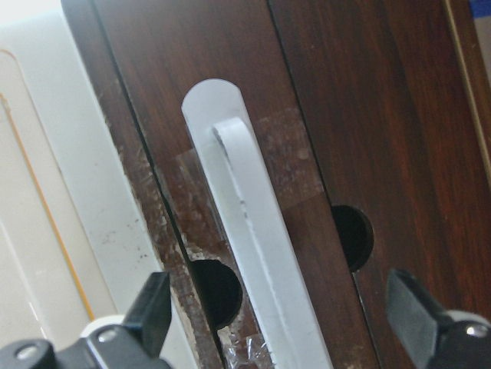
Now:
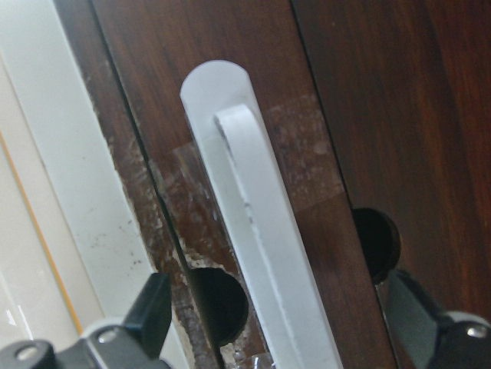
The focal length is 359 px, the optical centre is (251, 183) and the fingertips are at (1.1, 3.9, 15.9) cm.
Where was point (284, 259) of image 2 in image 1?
[274, 248]
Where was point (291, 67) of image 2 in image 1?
[277, 84]
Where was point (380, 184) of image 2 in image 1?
[354, 184]
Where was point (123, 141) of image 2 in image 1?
[132, 149]
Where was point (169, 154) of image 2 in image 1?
[172, 160]
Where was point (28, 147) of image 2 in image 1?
[46, 155]
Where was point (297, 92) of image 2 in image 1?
[282, 105]
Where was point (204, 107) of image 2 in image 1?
[203, 119]
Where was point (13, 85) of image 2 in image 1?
[32, 100]
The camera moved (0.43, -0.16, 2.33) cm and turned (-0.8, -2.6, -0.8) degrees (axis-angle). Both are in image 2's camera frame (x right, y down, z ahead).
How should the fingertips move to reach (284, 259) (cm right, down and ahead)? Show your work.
Same point in image 1: (274, 248)
Lens distortion: small
Without the rotation = (274, 248) rotated by (0.8, 2.6, 0.8) degrees = (289, 244)
Shift in y = 244 − 259 = -15 px
Pixels from centre = 244 − 183 = 61 px
Depth = (focal length × move down − pixels from centre × move ahead) ÷ shift = (359 × (-0.16) − 61 × 2.33) ÷ (-15) = (-57.44 − 142.13) ÷ (-15) = -199.57 ÷ (-15) = 13.3 cm
Right of the camera = (x − centre x) × depth ÷ focal length = (284 − 251) × 13.3 ÷ 359 = 1.2 cm
Down from the camera = (y − centre y) × depth ÷ focal length = (259 − 183) × 13.3 ÷ 359 = 2.8 cm
Offset = (right, down, depth) − fingertips = (1.2, 2.8, 13.3) − (1.1, 3.9, 15.9) = (0.1, -1.1, -2.6) cm
Between the fingers? maybe
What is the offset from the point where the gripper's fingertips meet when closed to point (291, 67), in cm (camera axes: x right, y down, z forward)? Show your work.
Same point in image 1: (277, 84)
Lens distortion: small
Without the rotation = (277, 84) rotated by (0.8, 2.6, 0.8) degrees = (295, 79)
Shift in y = 79 − 67 = 12 px
Pixels from centre = 79 − 183 = -104 px
Depth = (focal length × move down − pixels from centre × move ahead) ÷ shift = (359 × (-0.16) − (-104) × 2.33) ÷ 12 = (-57.44 − (-242.32)) ÷ 12 = 184.88 ÷ 12 = 15.4 cm
Right of the camera = (x − centre x) × depth ÷ focal length = (291 − 251) × 15.4 ÷ 359 = 1.7 cm
Down from the camera = (y − centre y) × depth ÷ focal length = (67 − 183) × 15.4 ÷ 359 = -5.0 cm
Offset = (right, down, depth) − fingertips = (1.7, -5.0, 15.4) − (1.1, 3.9, 15.9) = (0.6, -8.9, -0.5) cm
Between the fingers? no
